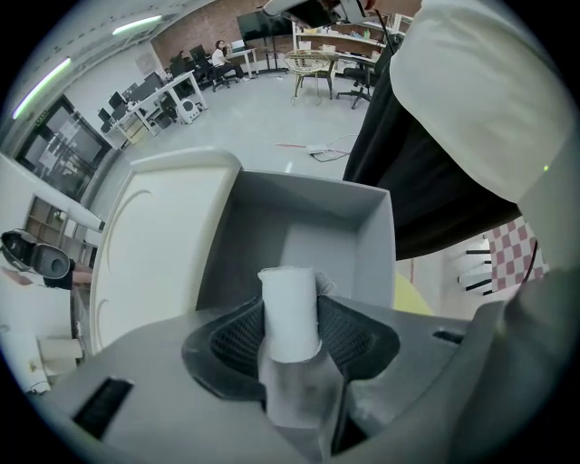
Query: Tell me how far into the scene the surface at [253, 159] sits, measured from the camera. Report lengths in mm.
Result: Roughly 1183 millimetres.
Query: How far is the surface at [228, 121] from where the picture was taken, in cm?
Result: That's 150.9 centimetres.
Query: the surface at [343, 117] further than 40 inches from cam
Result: Yes.
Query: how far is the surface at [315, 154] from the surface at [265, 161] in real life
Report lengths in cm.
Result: Roughly 45.7 centimetres in a straight line.
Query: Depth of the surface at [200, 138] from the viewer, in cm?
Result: 143.5 centimetres.
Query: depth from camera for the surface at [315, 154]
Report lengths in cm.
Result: Roughly 114.5 centimetres from the viewpoint.
